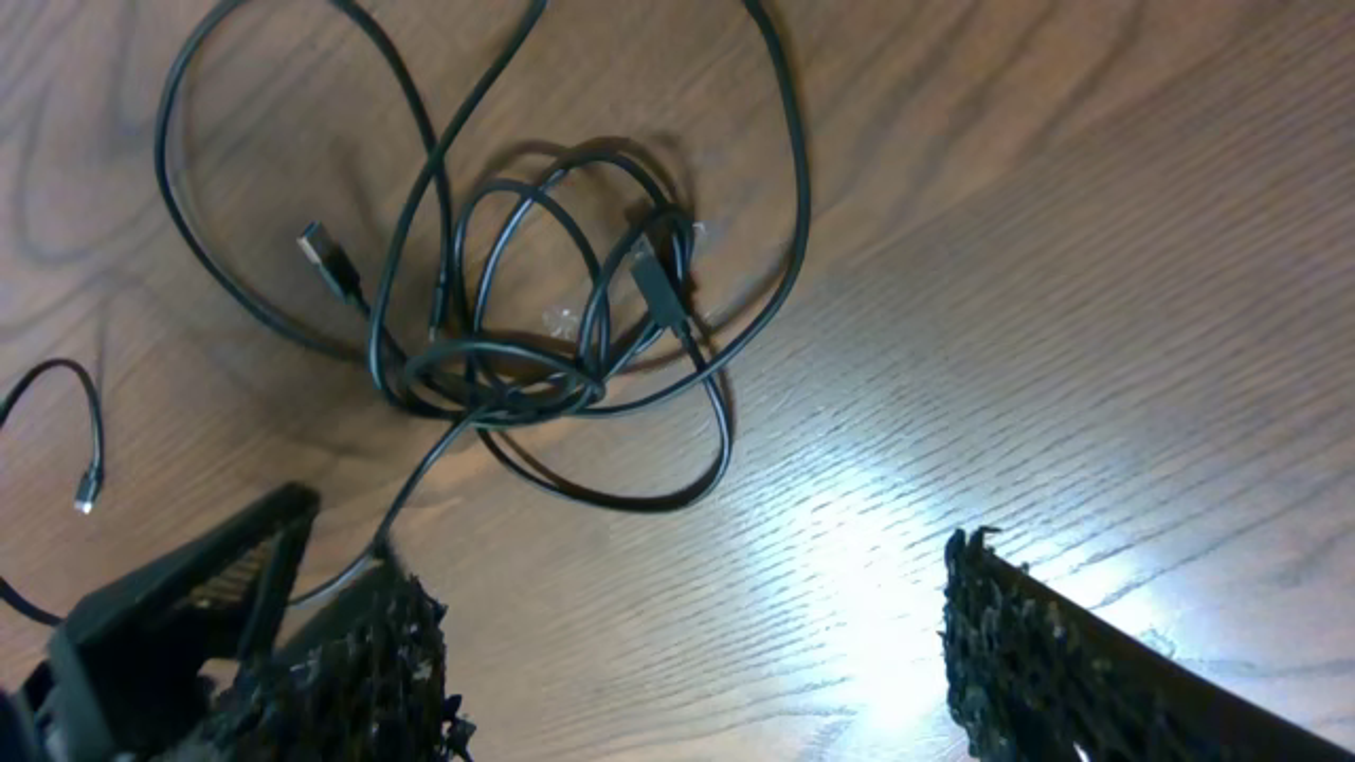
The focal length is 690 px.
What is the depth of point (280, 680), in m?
0.069
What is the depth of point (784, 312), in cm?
26.7
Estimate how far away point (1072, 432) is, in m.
0.249
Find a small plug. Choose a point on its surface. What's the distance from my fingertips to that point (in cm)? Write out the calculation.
Where the fingertips would meet: pixel (669, 630), depth ≈ 9.5 cm
Small plug: pixel (327, 255), depth ≈ 31.4 cm
Ahead = object depth − fingertip depth = 31.4 − 9.5 = 21.9 cm
Right of the fingertips ≈ -15.8 cm
Down from the fingertips ≈ -9.1 cm
Total distance = √(ahead² + right² + down²) = √(21.9² + (-15.8)² + (-9.1)²) = 28.5 cm
